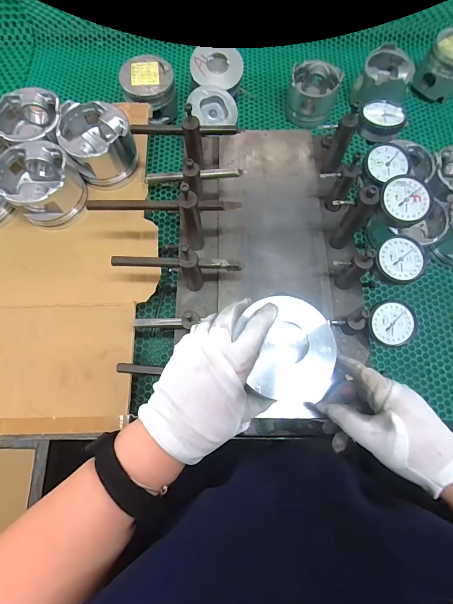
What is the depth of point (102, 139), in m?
0.457
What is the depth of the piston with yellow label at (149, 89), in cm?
64.1
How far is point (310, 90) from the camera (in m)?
0.610
